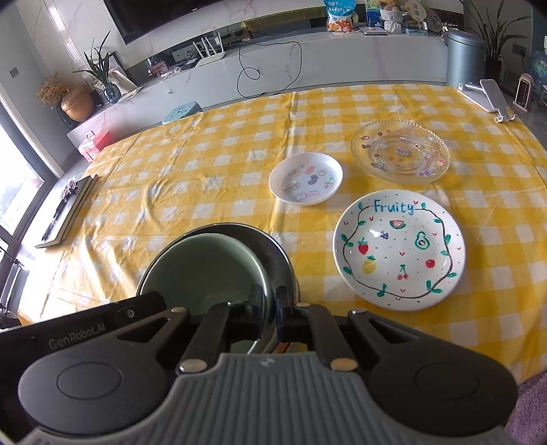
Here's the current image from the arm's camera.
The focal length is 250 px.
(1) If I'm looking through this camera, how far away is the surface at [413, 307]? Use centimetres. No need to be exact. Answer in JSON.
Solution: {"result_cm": 20}
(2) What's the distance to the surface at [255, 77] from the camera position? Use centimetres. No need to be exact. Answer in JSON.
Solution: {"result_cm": 139}
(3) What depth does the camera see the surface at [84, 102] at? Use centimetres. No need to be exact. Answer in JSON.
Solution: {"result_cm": 163}
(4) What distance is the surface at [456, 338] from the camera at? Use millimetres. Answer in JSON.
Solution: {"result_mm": 178}
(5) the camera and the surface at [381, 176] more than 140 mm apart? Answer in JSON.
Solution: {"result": true}
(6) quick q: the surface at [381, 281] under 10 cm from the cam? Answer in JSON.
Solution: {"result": false}
